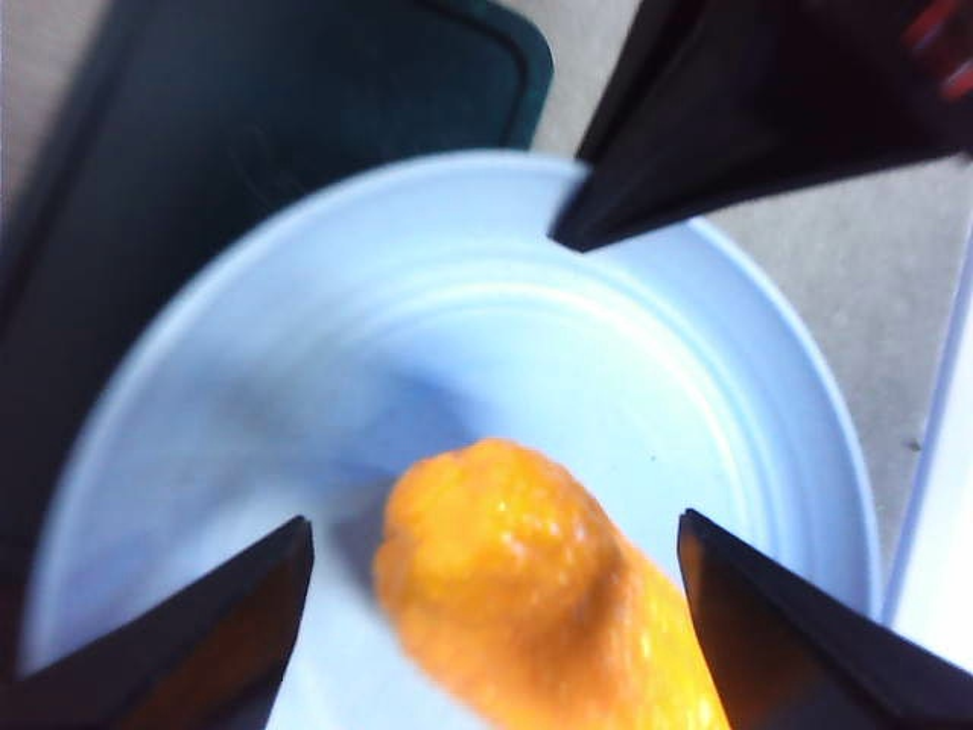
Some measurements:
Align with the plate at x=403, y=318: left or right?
Going by the photo, left.
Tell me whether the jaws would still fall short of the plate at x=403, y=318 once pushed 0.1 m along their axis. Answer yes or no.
No.
